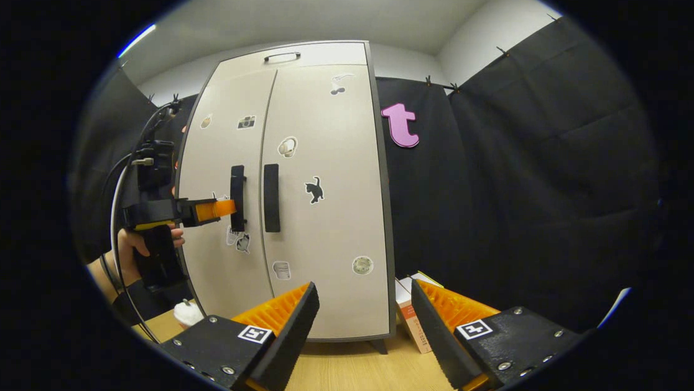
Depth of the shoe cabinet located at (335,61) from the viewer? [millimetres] 456 mm or so.
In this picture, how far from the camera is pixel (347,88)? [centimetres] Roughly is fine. It's about 44 cm away.
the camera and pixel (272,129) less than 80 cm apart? yes
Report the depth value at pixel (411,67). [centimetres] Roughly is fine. Roughly 135 cm.
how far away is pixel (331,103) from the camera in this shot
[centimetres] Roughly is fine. It's about 43 cm away.
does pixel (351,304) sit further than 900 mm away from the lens no
